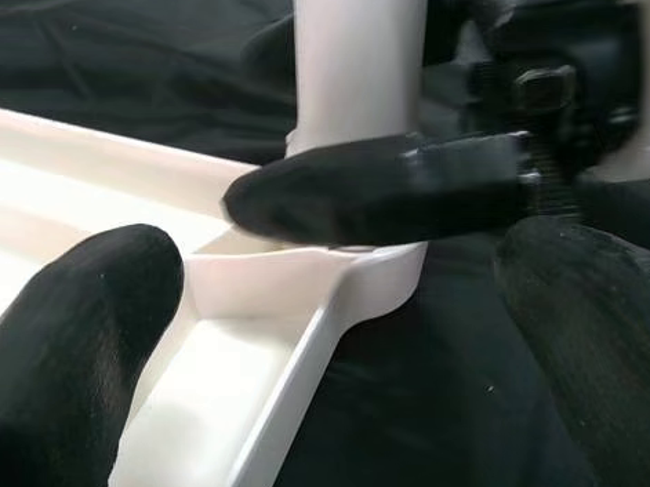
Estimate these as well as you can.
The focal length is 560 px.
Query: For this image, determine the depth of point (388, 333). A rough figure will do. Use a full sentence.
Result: The camera sees point (388, 333) at a depth of 0.19m.
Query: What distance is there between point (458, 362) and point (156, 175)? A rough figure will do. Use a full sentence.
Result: The Euclidean distance from point (458, 362) to point (156, 175) measures 0.13m.
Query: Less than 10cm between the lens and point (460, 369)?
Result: No
